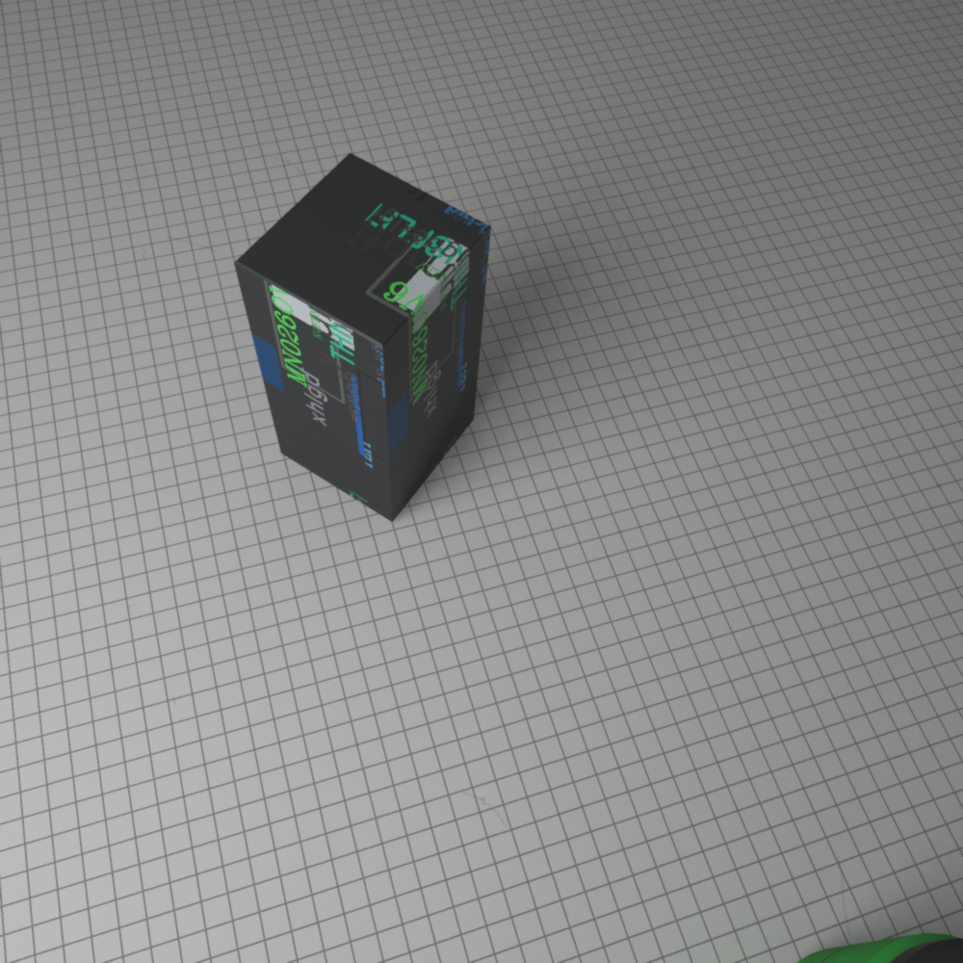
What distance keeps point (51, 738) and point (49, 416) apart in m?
0.158

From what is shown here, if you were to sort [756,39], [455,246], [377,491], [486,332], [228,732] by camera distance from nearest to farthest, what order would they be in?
1. [455,246]
2. [228,732]
3. [377,491]
4. [486,332]
5. [756,39]

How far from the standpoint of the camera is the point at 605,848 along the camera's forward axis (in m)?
0.383

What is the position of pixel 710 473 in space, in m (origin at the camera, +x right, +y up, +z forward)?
(0.111, 0.004, 0.470)

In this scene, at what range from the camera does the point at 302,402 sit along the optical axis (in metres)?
0.401

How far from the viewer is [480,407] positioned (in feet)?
1.577

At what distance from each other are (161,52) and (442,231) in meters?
0.347

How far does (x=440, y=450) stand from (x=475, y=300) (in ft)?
0.294

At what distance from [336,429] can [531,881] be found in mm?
197

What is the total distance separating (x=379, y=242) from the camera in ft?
1.153

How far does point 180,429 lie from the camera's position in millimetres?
465

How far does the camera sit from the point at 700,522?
0.456 metres

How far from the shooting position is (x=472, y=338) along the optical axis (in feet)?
1.340

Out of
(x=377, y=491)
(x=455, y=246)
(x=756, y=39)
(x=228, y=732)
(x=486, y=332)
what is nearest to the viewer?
(x=455, y=246)

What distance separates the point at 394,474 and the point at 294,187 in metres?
0.222

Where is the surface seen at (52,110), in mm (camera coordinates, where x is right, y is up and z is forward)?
(-251, 218, 565)

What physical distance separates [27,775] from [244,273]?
21.8cm

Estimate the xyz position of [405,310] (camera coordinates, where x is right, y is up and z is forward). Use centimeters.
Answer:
(-2.6, 6.0, 33.7)

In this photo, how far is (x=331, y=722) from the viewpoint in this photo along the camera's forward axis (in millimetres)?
401

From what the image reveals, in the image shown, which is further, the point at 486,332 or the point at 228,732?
the point at 486,332

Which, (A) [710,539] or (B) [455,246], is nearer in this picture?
(B) [455,246]

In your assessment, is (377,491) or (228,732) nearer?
(228,732)

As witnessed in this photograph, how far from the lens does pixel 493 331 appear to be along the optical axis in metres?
0.504
